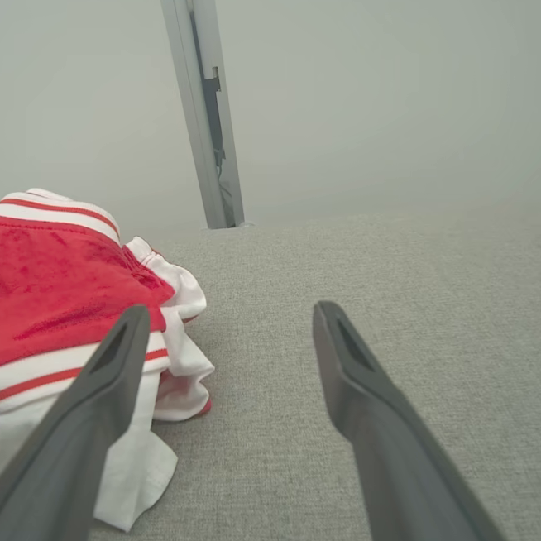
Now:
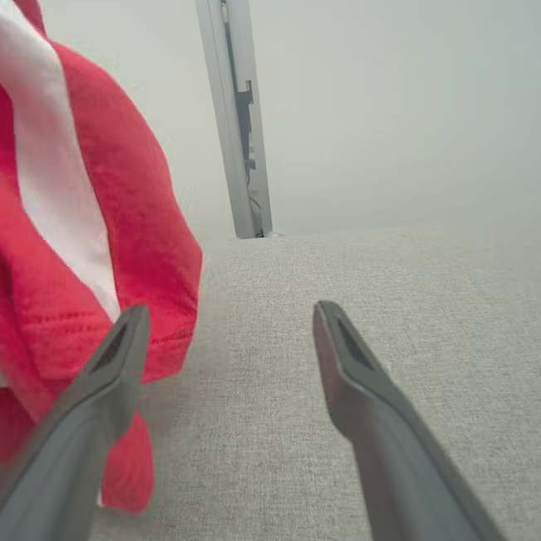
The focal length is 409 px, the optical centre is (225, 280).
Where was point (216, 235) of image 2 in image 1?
[185, 226]
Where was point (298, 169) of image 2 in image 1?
[268, 159]
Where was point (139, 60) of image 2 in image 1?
[102, 47]
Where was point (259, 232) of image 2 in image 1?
[230, 222]
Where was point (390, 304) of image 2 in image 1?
[353, 292]
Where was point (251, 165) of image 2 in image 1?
[221, 155]
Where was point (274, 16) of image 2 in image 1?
[239, 1]
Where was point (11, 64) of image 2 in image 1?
moved
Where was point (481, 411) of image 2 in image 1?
[440, 400]
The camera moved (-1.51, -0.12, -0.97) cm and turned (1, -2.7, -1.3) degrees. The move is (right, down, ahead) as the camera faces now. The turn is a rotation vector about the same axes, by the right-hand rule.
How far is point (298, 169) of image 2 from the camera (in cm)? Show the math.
Same point in image 1: (268, 159)
Lens distortion: small
Corrected for the turn = (268, 159) rotated by (-1, 2.7, 1.3) degrees = (290, 167)
Disparity in x = 290 - 298 = -8 px, too small to triangulate
Estimated depth ≈ 68.6 cm
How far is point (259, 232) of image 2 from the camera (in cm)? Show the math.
Same point in image 1: (230, 222)
Lens distortion: small
Corrected for the turn = (230, 222) rotated by (-1, 2.7, 1.3) degrees = (251, 230)
Disparity in x = 251 - 259 = -8 px, too small to triangulate
Estimated depth ≈ 76.1 cm
